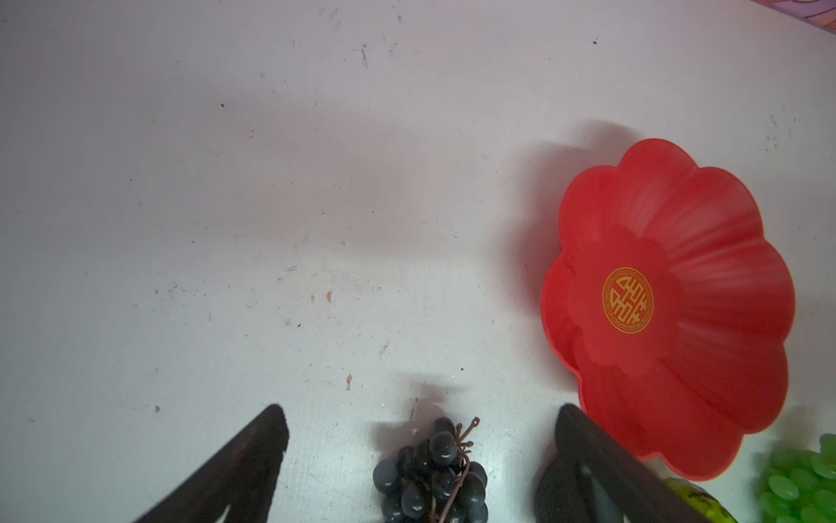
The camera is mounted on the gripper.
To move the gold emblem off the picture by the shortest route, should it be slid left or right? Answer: right
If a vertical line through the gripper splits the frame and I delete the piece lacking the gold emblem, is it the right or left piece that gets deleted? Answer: left
